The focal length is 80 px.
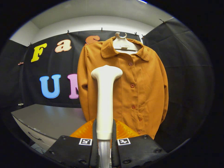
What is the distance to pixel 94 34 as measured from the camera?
0.856 metres

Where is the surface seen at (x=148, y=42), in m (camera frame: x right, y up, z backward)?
(0.593, 0.751, -0.926)

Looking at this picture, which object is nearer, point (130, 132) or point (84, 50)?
point (130, 132)

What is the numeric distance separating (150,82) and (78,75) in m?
0.315

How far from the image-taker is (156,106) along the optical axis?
311 mm

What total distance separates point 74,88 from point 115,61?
67.1cm

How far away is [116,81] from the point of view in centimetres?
30.2

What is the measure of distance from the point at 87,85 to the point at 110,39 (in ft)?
0.890

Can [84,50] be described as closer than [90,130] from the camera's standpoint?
No

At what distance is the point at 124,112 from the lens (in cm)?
29.2

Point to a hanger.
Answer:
(123, 44)

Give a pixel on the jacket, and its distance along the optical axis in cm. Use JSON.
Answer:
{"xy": [138, 88], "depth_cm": 31.2}

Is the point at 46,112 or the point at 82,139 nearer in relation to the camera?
the point at 82,139

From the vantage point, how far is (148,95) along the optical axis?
31.7 cm

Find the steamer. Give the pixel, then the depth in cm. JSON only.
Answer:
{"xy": [104, 102], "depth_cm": 13.6}

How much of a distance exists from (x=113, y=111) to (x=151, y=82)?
0.226 meters

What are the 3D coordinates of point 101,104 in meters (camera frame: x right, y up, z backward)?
(-0.019, -0.044, -0.134)

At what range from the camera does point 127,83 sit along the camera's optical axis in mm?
306

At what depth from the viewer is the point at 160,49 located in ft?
2.385

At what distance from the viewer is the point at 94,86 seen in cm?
28.9
